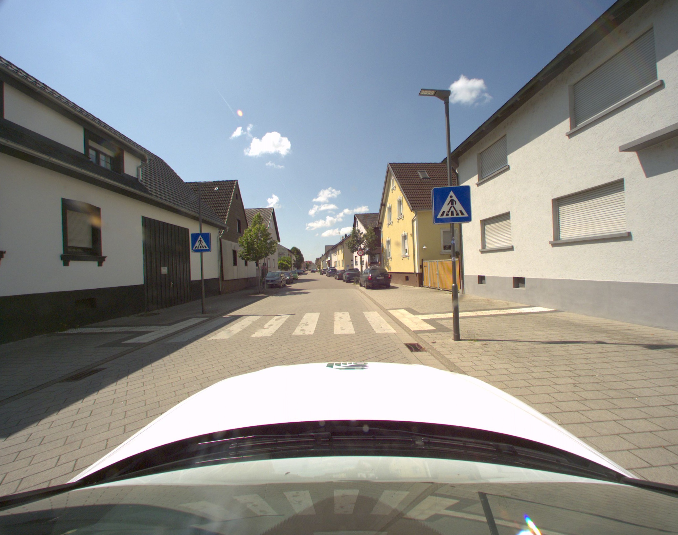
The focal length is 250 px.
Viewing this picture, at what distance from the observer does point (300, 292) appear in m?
18.3

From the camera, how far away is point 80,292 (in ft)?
25.7

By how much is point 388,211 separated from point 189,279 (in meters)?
16.2

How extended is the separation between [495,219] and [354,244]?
14970 mm

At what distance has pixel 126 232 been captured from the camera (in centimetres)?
971

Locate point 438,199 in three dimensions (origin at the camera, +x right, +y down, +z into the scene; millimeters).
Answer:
(1969, -1363, 5249)

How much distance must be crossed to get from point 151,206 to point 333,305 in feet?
29.4

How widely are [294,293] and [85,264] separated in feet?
35.3

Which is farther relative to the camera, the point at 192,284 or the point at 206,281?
the point at 206,281

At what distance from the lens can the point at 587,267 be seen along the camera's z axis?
6.62 m

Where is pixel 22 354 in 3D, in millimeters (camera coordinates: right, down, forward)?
(-6715, 1827, 5296)

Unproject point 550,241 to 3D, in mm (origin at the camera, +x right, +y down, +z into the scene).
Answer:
(6158, -723, 7559)

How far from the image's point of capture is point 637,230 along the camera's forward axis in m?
5.53

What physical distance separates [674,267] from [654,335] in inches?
57.0

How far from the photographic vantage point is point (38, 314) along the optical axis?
672 centimetres

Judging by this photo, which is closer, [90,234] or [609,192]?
[609,192]

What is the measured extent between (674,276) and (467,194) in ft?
14.1

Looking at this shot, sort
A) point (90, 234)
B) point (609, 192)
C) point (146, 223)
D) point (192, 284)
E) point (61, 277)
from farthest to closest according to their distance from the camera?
point (192, 284)
point (146, 223)
point (90, 234)
point (61, 277)
point (609, 192)

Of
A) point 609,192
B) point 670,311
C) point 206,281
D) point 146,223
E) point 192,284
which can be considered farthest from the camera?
point 206,281

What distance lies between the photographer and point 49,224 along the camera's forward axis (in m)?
7.08

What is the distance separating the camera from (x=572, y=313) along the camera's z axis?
273 inches

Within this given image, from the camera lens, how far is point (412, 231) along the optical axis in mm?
17481
